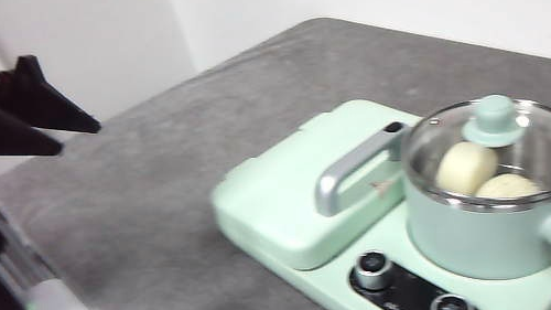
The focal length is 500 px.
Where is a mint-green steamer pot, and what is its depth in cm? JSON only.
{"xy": [476, 237], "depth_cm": 41.1}
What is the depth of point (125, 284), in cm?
58.8
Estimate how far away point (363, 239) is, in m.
0.501
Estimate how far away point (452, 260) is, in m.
0.443
